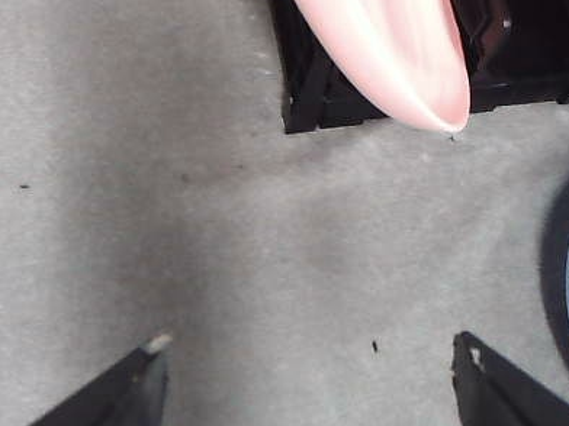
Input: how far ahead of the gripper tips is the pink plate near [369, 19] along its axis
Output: 5 in
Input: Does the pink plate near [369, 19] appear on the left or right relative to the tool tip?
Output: right
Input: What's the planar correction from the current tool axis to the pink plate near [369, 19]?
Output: right: 1 in, then up: 2 in
